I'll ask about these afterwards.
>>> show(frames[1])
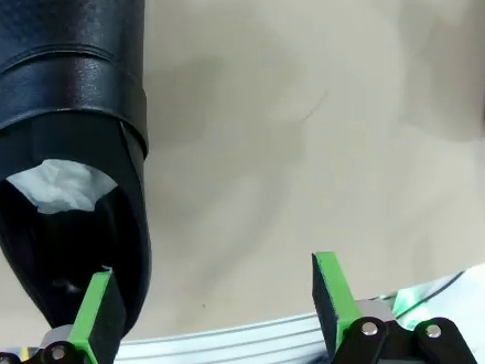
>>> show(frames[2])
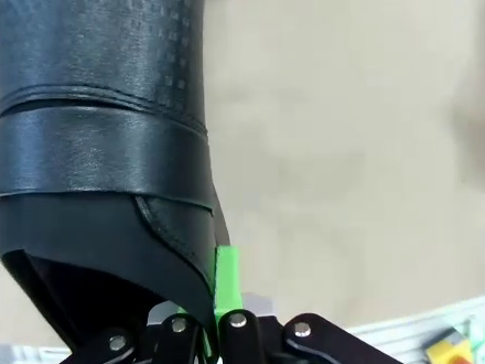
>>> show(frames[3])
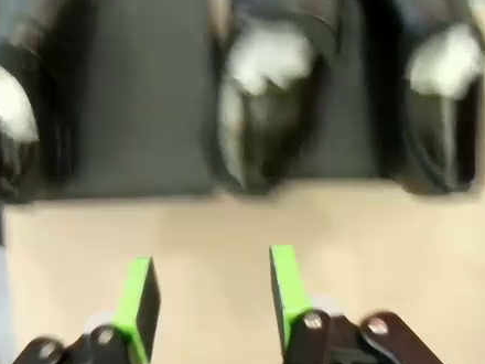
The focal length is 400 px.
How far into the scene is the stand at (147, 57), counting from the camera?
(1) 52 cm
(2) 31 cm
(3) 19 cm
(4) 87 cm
(2) 31 cm
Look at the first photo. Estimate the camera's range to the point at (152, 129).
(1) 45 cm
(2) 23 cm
(2) 23 cm
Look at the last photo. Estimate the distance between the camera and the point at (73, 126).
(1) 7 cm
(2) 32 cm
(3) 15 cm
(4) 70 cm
(2) 32 cm
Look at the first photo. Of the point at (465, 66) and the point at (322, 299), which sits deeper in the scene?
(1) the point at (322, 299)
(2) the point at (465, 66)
(2) the point at (465, 66)
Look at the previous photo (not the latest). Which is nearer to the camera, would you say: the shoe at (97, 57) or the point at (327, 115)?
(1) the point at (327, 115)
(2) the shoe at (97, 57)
(2) the shoe at (97, 57)
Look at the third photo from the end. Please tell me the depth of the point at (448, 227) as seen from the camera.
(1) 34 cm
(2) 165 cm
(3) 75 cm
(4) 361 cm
(1) 34 cm
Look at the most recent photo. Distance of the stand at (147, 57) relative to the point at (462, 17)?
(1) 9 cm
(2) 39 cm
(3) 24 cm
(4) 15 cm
(3) 24 cm
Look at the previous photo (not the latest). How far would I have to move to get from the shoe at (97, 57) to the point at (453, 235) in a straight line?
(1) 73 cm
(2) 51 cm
(2) 51 cm
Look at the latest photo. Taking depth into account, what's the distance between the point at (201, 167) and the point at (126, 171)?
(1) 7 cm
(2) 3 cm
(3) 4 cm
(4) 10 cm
(1) 7 cm
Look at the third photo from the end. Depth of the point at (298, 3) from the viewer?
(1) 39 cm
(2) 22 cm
(2) 22 cm
